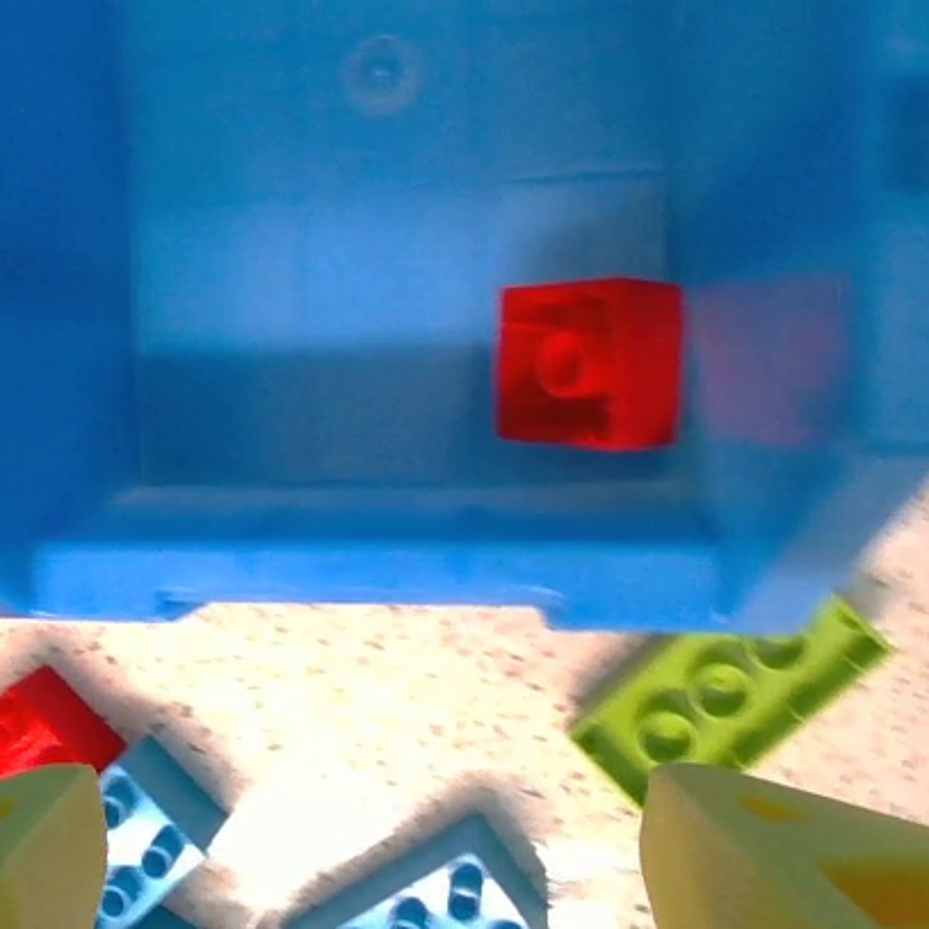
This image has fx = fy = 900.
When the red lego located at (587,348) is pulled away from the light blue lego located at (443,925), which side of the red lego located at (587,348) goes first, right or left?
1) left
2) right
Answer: 2
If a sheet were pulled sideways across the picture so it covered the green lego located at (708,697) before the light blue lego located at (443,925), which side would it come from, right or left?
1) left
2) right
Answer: 2
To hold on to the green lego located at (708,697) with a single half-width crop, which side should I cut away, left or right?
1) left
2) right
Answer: 1
